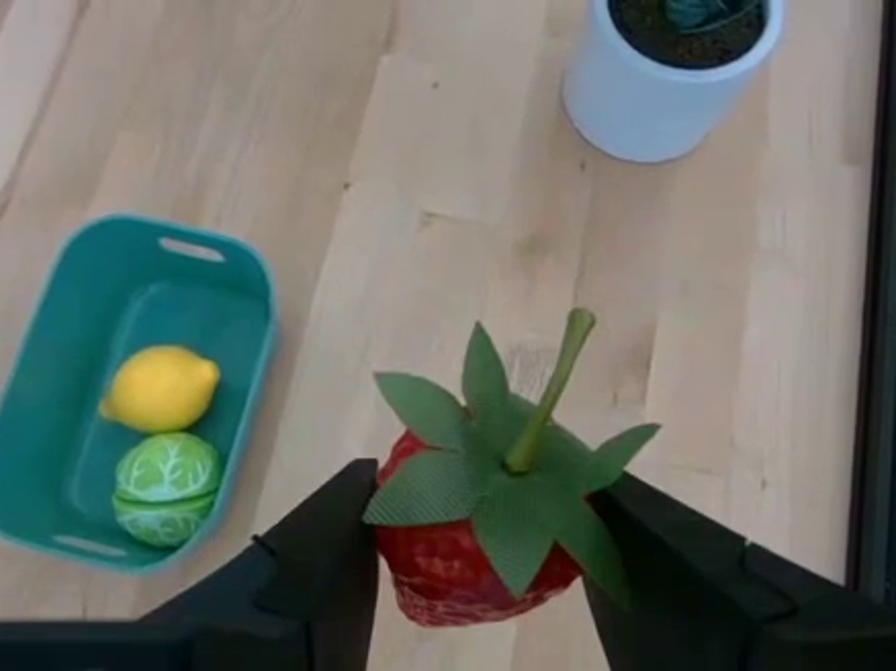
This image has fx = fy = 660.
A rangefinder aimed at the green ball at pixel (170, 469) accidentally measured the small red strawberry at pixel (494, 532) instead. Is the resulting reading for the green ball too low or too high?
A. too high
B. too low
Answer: B.
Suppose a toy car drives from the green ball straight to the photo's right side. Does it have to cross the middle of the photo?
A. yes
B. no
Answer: A.
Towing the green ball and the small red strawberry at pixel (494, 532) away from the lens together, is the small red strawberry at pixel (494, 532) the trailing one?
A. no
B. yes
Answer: B.
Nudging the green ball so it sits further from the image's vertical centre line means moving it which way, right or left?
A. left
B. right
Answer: A.
